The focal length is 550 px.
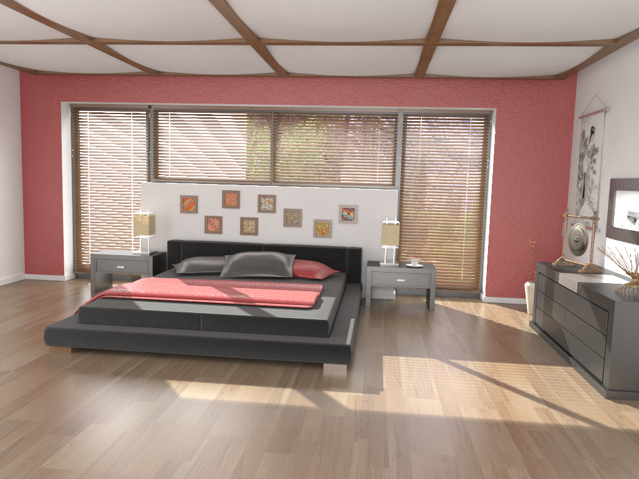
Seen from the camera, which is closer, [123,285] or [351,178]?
[123,285]

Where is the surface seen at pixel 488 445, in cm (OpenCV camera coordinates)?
(84, 102, 274)

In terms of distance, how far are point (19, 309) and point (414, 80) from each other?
15.0 feet

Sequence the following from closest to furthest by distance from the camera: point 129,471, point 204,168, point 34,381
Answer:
point 129,471 < point 34,381 < point 204,168

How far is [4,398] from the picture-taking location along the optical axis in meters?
3.14

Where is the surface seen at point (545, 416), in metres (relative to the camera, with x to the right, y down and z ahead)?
(1.27, 0.99, 3.11)

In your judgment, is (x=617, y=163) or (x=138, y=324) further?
(x=617, y=163)

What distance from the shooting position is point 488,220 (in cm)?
608

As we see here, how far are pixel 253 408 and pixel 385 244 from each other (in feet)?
9.86

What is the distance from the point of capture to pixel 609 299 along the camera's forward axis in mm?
3436

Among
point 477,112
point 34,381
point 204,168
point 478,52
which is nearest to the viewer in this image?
point 34,381

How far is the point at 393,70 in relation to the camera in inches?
210

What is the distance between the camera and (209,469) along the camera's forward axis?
243 cm

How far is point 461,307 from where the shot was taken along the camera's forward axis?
5790 millimetres

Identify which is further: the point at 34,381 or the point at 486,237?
the point at 486,237

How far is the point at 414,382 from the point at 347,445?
1.01 metres

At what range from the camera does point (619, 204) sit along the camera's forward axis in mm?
4715

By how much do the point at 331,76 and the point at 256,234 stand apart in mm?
1896

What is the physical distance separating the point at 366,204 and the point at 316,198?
0.56m

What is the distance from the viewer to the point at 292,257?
5.66 meters

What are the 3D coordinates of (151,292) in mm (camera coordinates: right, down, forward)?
(-1328, 423, 4386)

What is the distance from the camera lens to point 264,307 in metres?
4.21

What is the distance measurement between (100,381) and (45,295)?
279 centimetres
